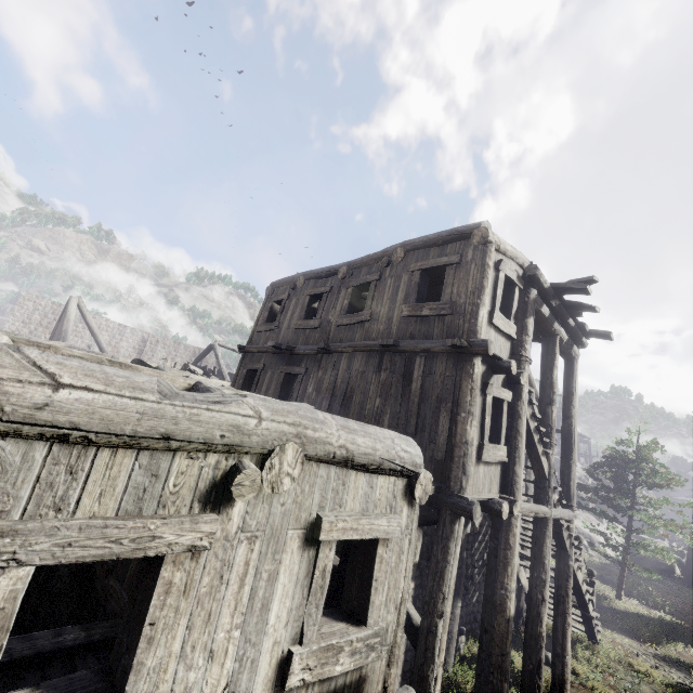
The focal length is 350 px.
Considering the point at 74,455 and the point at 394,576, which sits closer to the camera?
the point at 74,455

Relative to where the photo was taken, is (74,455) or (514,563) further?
(514,563)

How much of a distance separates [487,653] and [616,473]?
15947mm

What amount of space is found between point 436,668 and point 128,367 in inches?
244

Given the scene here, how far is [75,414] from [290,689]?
296 centimetres

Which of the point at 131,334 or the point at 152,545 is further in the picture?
the point at 131,334

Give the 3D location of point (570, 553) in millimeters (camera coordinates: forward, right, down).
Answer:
(10055, 6488, 6017)

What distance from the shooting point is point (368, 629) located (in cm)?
372

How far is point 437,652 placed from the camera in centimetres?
530

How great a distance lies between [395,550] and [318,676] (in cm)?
141

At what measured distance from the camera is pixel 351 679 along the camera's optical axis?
11.9 feet

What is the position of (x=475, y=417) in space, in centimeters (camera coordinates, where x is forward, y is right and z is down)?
(653, 244, 134)

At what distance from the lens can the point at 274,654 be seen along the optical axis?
9.77 ft

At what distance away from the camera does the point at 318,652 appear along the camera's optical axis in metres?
3.20

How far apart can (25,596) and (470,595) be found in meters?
11.5

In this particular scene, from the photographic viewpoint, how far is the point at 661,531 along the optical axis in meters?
31.7

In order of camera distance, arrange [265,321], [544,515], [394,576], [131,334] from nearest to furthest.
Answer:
[394,576]
[544,515]
[265,321]
[131,334]

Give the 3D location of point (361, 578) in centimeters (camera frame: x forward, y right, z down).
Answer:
(392, 17, 263)

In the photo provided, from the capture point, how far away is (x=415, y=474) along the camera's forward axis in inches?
175

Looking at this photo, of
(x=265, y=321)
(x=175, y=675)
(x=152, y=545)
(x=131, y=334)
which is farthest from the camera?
(x=131, y=334)

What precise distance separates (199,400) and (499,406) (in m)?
6.79

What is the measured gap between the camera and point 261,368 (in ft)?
39.1

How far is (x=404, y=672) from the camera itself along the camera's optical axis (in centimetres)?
798
